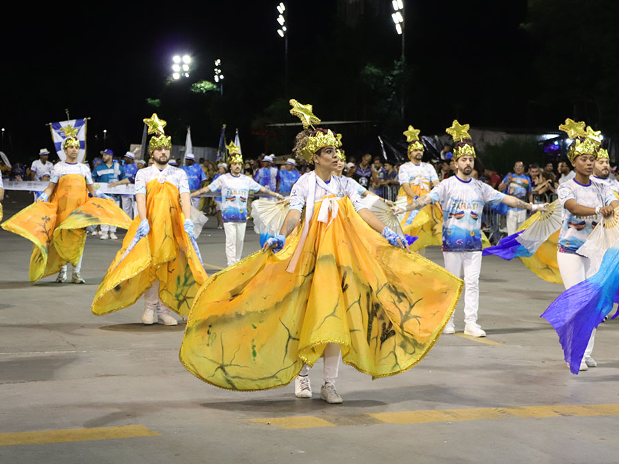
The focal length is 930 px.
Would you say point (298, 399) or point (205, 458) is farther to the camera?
point (298, 399)

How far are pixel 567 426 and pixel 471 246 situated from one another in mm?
4060

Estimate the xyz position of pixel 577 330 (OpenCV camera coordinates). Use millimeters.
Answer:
(2176, 799, 7550)

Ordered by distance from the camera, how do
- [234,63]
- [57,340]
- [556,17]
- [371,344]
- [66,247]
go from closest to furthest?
1. [371,344]
2. [57,340]
3. [66,247]
4. [556,17]
5. [234,63]

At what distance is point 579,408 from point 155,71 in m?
71.0

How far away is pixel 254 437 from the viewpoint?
18.8ft

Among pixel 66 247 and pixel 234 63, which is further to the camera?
pixel 234 63

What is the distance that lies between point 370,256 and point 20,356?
3.51 meters

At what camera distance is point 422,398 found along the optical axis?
6.86 meters

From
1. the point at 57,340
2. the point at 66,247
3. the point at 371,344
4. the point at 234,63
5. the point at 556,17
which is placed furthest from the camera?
the point at 234,63

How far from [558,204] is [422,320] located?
3.77 metres

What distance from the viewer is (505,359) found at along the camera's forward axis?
8.52m

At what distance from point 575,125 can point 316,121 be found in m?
2.91

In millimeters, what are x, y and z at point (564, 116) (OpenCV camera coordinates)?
(10197, -4611, 37179)

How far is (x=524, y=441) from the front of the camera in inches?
222

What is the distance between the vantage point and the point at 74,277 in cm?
1393

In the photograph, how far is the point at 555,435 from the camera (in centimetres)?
578

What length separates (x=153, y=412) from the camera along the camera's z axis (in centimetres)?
637

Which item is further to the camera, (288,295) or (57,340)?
(57,340)

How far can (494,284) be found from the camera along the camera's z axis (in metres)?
14.4

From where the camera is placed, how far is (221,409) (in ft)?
21.4

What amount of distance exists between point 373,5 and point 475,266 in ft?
141

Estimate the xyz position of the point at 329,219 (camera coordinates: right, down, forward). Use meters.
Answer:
(0.15, -0.09, 6.87)
